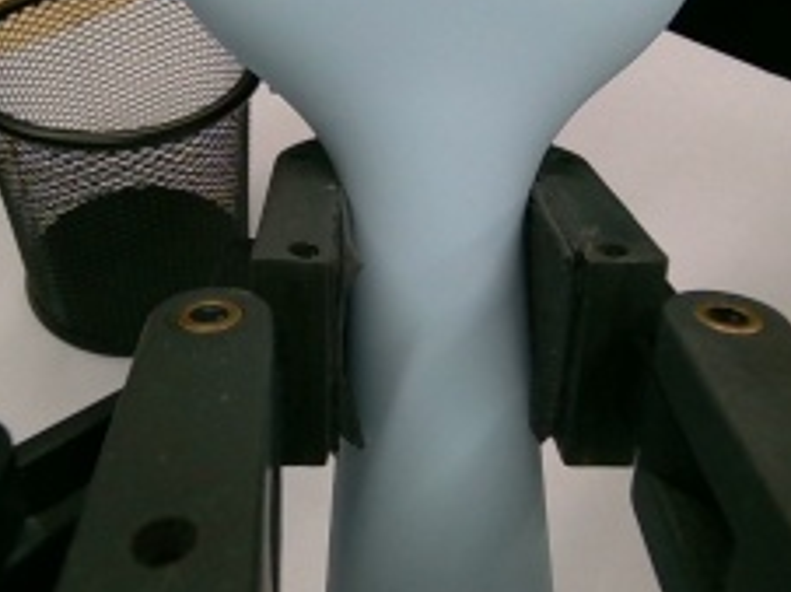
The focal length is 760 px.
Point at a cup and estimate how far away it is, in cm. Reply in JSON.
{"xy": [103, 89], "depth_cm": 27.1}
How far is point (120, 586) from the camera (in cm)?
4.7
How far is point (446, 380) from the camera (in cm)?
9.5
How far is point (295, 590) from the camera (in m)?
0.210
